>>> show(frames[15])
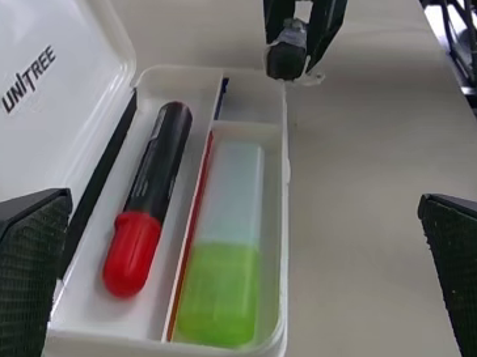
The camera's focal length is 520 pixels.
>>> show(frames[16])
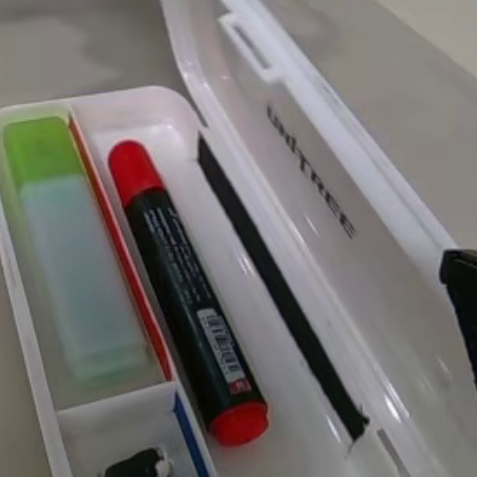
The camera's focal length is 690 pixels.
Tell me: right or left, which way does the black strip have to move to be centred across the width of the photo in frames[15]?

right

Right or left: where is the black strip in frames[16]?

right

